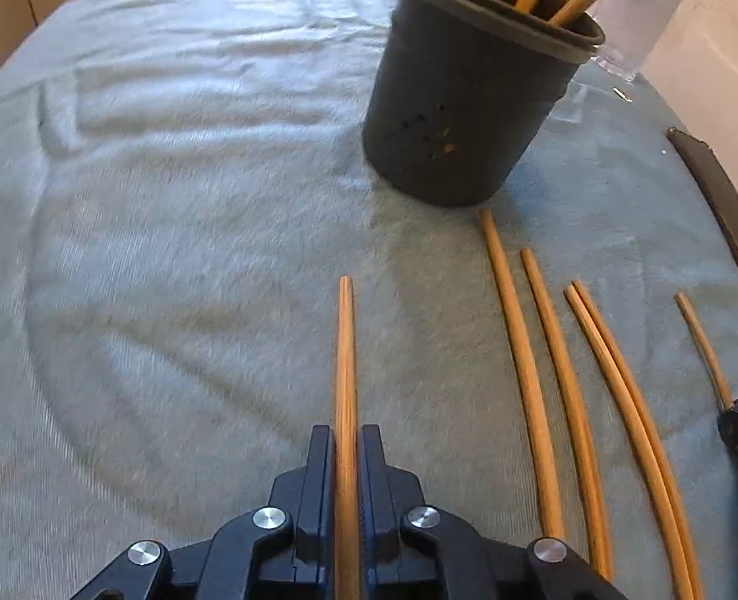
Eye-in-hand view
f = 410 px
### What's the distance to the point at (x=370, y=442) from the camera position (cm)? Leave out the unit.
10.7

### what is distance of the outermost chopstick located at (x=347, y=356) to the camera
Measure in cm. Leave out the unit.
13.9

### How far is the holder located at (x=472, y=92) from where the picture was taken (cm)? Leave out the unit.
12.7

### Need to know the nearer one: the point at (x=618, y=212) or the point at (x=424, y=289).
point at (x=424, y=289)

### How far is the outermost chopstick located at (x=347, y=356) from the holder located at (x=472, y=92) (cm)? Leave out the unit.
10.3

### Quick one: depth of the point at (x=242, y=410) (cm)? Leave out the unit.
12.5

